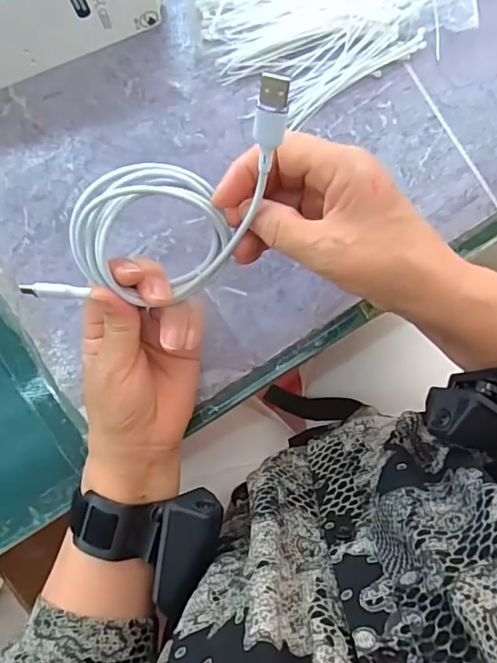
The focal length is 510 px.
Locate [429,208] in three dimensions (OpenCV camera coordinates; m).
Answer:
(0.131, -0.089, 0.371)

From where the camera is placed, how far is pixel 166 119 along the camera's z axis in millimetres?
373

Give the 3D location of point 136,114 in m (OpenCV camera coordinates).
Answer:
(-0.082, -0.159, 0.373)

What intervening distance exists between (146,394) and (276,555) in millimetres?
117

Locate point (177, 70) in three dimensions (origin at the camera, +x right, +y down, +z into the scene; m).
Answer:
(-0.052, -0.189, 0.371)

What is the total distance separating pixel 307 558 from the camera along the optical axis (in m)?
0.27

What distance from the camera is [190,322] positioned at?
30.1 cm

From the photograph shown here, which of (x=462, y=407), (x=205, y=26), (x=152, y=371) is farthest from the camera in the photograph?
(x=205, y=26)

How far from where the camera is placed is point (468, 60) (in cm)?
37.4

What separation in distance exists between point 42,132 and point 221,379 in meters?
0.22

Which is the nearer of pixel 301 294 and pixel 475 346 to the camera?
pixel 475 346

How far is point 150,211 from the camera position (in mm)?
372

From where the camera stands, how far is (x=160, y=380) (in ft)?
1.05

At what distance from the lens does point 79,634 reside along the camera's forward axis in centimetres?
30.4

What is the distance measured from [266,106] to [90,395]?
0.616ft

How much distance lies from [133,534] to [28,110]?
30.5 centimetres

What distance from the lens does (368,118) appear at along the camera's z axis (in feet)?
1.22

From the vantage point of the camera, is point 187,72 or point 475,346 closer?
point 475,346

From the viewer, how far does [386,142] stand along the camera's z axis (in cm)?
37.2

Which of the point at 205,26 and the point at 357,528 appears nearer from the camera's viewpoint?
the point at 357,528

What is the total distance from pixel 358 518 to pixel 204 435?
282mm

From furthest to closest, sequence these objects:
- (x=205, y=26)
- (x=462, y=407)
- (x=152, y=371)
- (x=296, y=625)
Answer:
(x=205, y=26), (x=152, y=371), (x=462, y=407), (x=296, y=625)

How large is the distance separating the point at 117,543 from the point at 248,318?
16.9 centimetres
